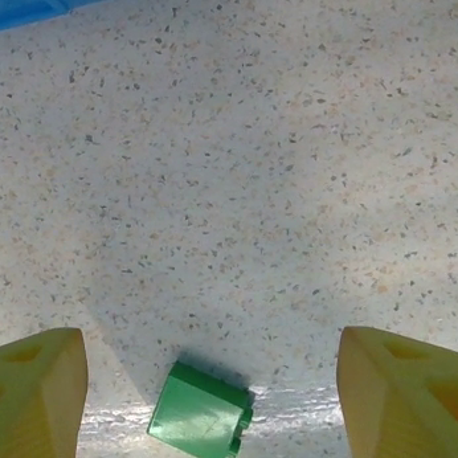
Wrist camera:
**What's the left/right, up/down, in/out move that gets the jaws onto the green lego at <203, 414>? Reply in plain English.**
Go 0.1 inches to the left, 5.4 inches down and 3.6 inches forward.

